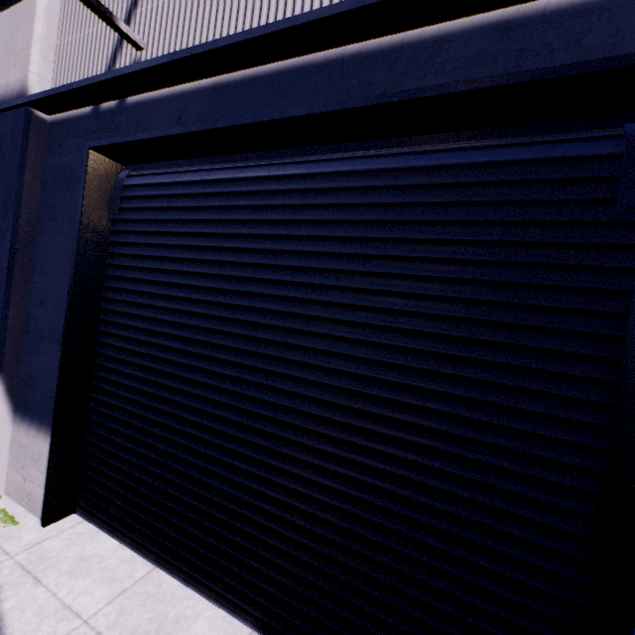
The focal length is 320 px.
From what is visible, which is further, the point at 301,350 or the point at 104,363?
the point at 104,363

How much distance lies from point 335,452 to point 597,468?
169 cm

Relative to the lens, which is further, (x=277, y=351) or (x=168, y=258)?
(x=168, y=258)

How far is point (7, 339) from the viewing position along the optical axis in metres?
3.95

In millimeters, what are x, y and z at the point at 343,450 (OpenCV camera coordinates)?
(212, 1076, 2561)

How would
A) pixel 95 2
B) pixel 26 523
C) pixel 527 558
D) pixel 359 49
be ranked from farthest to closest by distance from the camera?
pixel 26 523
pixel 95 2
pixel 359 49
pixel 527 558

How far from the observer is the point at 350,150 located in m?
2.73

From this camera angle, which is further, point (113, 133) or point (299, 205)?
point (113, 133)

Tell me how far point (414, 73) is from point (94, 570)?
17.1 ft

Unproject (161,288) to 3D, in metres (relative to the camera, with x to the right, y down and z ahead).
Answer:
(-1.72, -0.32, 3.49)

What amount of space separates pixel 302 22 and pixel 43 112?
3.75m

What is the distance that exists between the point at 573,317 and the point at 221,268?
2845 millimetres

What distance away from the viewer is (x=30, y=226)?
4004 millimetres

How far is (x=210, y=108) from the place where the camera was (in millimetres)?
2898

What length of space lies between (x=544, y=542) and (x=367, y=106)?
310 cm

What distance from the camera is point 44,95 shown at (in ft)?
11.8

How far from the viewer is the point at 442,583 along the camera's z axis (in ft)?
7.31

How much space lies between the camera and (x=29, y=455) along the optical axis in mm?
3922

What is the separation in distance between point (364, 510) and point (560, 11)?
137 inches

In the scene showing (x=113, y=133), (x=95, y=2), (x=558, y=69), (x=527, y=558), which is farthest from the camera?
(x=113, y=133)

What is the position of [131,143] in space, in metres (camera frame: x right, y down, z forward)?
(-1.94, -1.82, 3.31)

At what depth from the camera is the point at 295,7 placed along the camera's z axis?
2.56m

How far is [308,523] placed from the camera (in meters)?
2.67
